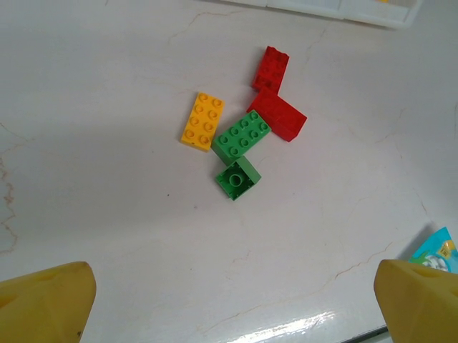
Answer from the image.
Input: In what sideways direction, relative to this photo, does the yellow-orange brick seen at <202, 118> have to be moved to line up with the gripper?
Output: Right
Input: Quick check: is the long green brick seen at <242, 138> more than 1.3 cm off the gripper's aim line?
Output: Yes
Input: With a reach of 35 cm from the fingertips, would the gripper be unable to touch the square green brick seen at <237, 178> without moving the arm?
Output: No
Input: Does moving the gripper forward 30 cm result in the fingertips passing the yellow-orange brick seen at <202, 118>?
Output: Yes
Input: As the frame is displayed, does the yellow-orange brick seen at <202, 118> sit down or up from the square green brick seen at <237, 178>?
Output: Up
